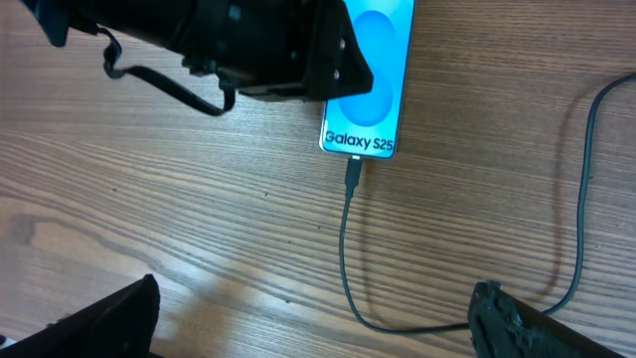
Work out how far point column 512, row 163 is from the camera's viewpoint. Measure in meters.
0.265

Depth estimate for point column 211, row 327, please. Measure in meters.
0.355

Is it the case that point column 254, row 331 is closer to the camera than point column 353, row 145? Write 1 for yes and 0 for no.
0

